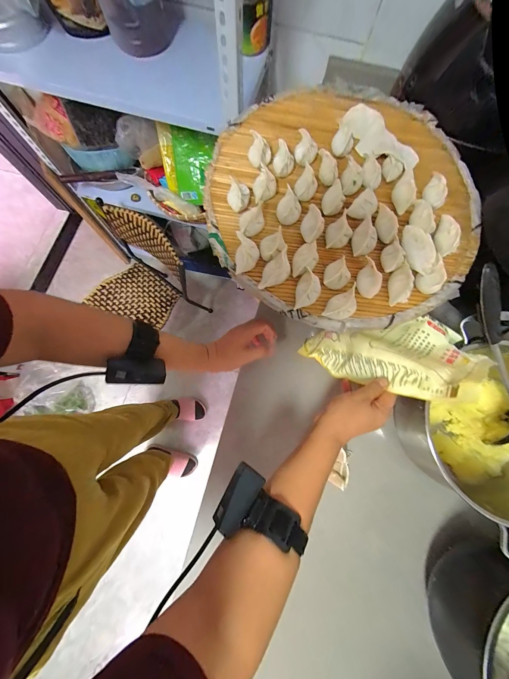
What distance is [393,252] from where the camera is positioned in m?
0.368

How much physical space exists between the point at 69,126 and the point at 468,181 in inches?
42.91

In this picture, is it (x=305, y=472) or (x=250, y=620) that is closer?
(x=250, y=620)

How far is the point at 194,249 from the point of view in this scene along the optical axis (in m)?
1.166

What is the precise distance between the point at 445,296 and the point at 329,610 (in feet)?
1.936

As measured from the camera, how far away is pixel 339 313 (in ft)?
1.147

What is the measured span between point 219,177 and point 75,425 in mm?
562

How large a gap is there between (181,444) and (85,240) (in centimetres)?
120.2

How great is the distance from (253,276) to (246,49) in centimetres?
60.4

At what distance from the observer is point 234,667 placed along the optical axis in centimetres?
20.6

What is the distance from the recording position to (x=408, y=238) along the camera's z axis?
383 mm

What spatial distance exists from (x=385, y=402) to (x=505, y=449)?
0.300 m

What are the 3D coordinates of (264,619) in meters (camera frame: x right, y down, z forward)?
(0.009, 0.257, 0.225)

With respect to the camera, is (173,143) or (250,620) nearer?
(250,620)

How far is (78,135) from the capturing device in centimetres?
78.5

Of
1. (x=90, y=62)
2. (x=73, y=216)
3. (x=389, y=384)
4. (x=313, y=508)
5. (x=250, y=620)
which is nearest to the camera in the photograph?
(x=250, y=620)

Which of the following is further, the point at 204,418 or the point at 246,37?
the point at 204,418

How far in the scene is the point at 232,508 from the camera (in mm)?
276

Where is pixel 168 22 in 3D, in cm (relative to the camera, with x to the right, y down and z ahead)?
(-20.7, -75.6, 58.5)

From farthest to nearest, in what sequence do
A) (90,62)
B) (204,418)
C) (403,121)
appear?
(204,418) → (90,62) → (403,121)

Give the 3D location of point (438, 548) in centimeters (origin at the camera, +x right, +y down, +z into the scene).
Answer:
(31.3, 35.6, 41.6)

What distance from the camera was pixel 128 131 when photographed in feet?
2.475

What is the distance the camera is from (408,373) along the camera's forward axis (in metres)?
0.338
